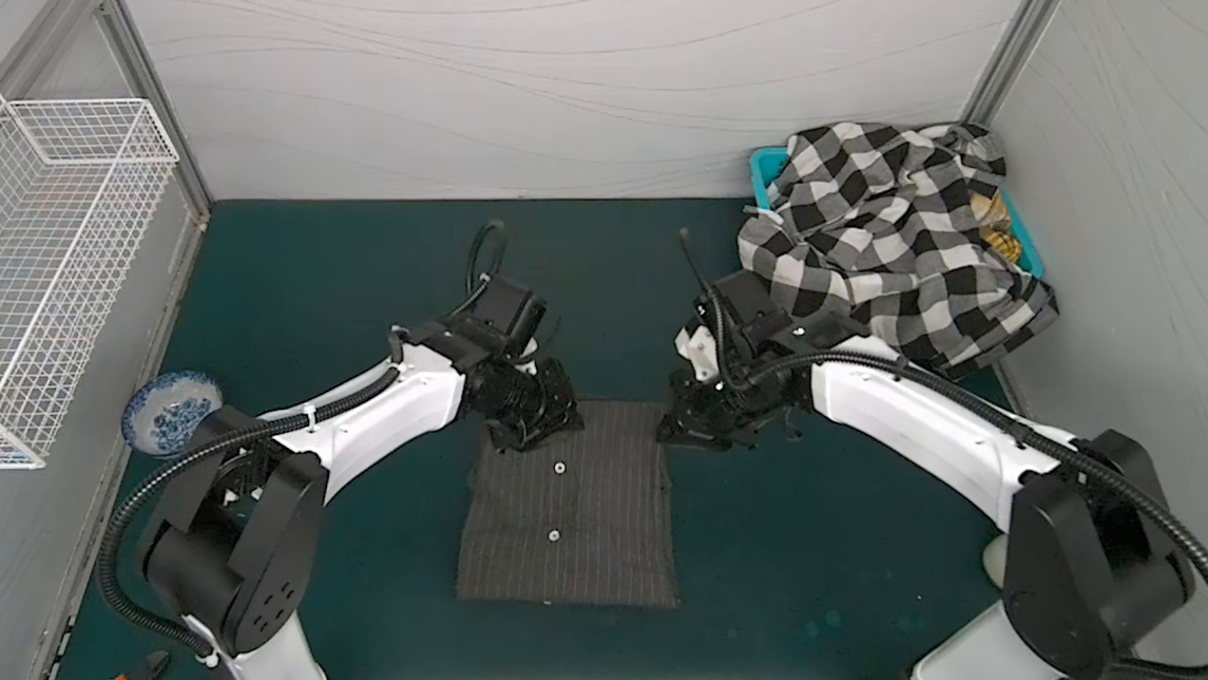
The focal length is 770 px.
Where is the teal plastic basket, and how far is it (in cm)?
(766, 163), 116.9 cm
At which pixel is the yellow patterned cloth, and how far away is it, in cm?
(990, 212), 108.0 cm
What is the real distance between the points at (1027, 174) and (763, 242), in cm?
38.4
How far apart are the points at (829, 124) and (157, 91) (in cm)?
98.7
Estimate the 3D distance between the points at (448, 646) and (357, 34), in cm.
77.2
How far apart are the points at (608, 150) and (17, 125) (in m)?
0.769
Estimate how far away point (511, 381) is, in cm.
76.0
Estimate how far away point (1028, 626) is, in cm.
49.1
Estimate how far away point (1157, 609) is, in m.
0.463
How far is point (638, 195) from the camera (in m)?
1.259
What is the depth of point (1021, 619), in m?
0.494
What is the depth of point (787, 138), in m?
1.189
